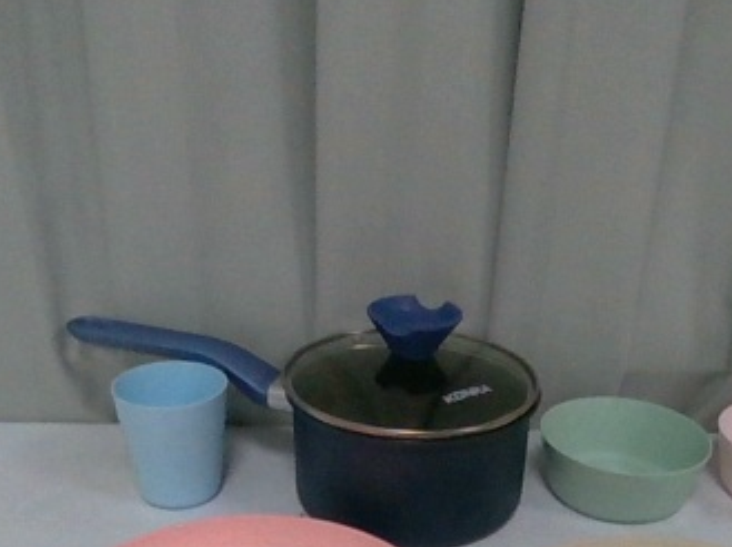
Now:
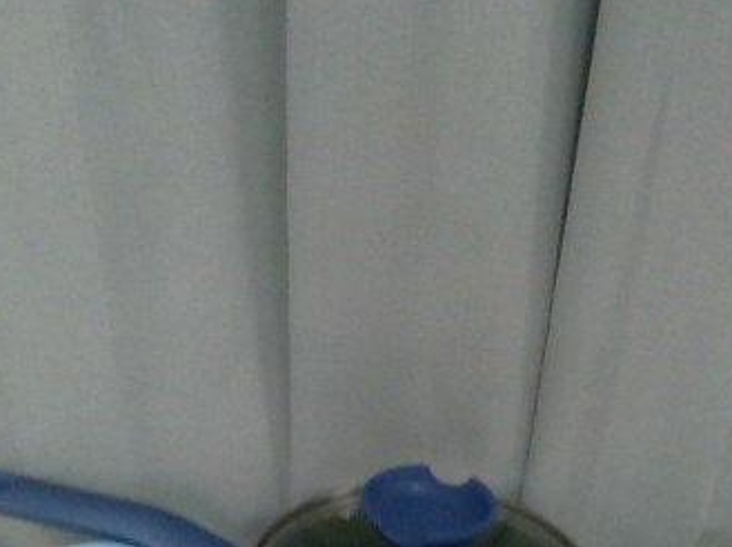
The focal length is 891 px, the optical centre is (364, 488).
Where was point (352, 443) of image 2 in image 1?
[361, 291]
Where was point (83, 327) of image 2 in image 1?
[169, 199]
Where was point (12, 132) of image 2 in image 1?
[129, 54]
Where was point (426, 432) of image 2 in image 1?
[414, 283]
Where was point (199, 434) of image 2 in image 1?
[249, 285]
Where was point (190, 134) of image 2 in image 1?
[249, 56]
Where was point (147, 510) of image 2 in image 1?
[212, 339]
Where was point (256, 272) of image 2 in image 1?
[293, 157]
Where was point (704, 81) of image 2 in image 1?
[597, 14]
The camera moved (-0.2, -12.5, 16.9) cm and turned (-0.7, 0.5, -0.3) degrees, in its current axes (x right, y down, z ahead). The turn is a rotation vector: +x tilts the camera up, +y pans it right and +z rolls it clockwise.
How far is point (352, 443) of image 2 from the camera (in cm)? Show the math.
In image 1: (361, 291)
Lens distortion: small
With the camera's turn undone = (361, 291) rotated by (0.7, -0.5, 0.3) degrees = (354, 280)
Shift in y = 280 - 443 = -163 px
Pixels from centre = 280 - 488 = -208 px
Depth = (focal length * move down - pixels from centre * move ahead) / shift = (891 * (-12.5) - (-208) * 16.9) / (-163) = (-11137.5 - (-3515.2)) / (-163) = -7622.3 / (-163) = 46.8 cm
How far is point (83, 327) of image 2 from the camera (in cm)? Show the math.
In image 1: (169, 199)
Lens distortion: small
With the camera's turn undone = (169, 199) rotated by (0.7, -0.5, 0.3) degrees = (162, 185)
Shift in y = 185 - 327 = -142 px
Pixels from centre = 185 - 488 = -303 px
Depth = (focal length * move down - pixels from centre * move ahead) / shift = (891 * (-12.5) - (-303) * 16.9) / (-142) = (-11137.5 - (-5120.7)) / (-142) = -6016.8 / (-142) = 42.4 cm
